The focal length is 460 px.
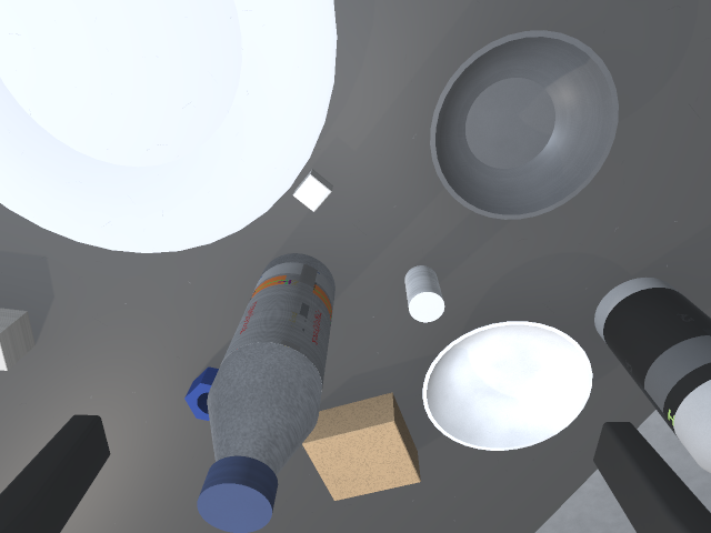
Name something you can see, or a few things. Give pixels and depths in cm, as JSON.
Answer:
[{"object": "plate", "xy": [159, 113], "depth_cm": 28.9}, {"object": "box", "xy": [363, 448], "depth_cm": 37.2}, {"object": "cylinder", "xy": [423, 294], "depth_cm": 30.2}, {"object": "bowl", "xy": [524, 124], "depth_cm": 28.6}, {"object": "block", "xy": [313, 190], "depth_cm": 29.8}, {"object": "bottle", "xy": [267, 391], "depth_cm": 21.3}]

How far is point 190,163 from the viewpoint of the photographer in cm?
30.1

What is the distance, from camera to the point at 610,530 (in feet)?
5.763

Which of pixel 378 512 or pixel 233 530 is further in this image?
pixel 378 512

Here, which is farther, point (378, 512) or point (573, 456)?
point (378, 512)

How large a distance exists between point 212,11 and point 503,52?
0.539 feet

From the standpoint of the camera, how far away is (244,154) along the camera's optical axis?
29.2cm

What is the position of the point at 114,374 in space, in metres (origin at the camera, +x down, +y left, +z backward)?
(0.091, 0.201, -0.389)

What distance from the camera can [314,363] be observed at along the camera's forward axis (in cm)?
24.5

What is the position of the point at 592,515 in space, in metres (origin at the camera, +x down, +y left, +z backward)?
(0.925, -0.879, -1.723)

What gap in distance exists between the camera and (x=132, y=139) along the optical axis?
11.67 inches

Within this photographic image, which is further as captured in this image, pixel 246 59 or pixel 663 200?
pixel 663 200

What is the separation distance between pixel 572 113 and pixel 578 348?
161 mm

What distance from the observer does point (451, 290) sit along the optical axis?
34.4 cm

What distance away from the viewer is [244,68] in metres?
0.275

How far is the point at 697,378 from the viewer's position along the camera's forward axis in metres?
0.252

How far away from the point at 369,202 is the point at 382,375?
0.149 m

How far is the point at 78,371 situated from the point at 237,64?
11.27 inches
